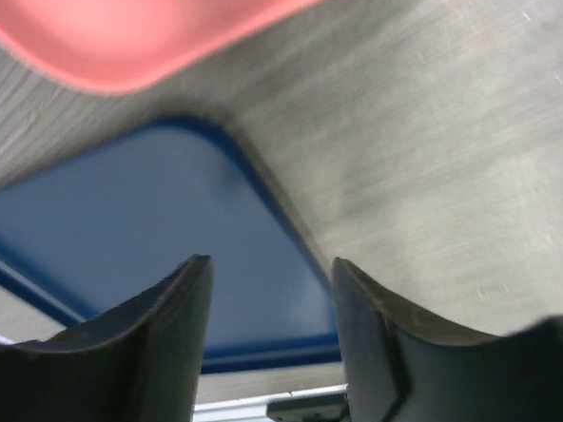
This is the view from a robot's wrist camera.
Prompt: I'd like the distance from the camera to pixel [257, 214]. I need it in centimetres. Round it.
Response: 17 centimetres

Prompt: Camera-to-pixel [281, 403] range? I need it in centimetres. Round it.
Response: 33 centimetres

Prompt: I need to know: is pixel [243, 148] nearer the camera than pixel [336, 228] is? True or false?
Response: true

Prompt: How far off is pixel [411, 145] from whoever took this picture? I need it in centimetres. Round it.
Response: 13 centimetres

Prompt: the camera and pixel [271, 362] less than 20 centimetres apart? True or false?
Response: false

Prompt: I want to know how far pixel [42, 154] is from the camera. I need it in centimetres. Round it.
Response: 16 centimetres

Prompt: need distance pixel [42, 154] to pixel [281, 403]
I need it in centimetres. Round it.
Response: 28 centimetres

